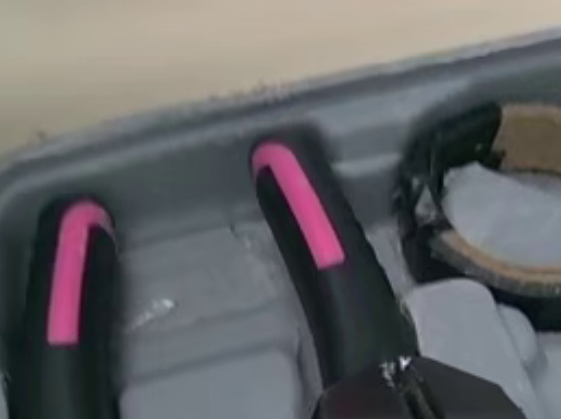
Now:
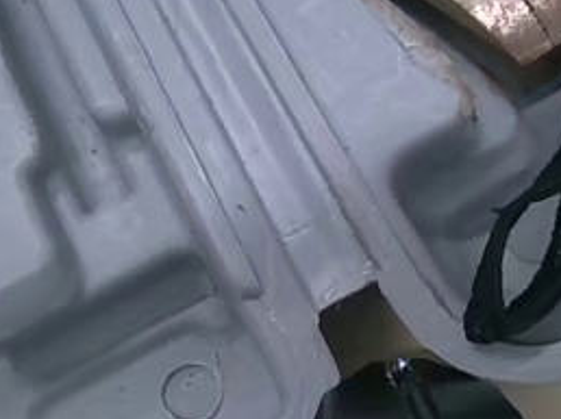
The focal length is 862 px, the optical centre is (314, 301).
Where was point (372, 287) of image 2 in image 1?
out of view
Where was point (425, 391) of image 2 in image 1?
on the gripper
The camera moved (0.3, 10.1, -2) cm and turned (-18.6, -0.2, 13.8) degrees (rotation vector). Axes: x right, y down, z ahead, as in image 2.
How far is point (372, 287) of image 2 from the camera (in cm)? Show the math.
Match in image 1: out of view, so can't triangulate
Depth ≈ 9.7 cm
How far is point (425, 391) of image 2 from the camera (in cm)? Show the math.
Match in image 1: it moves with the camera, so can't triangulate
Depth ≈ 8.8 cm
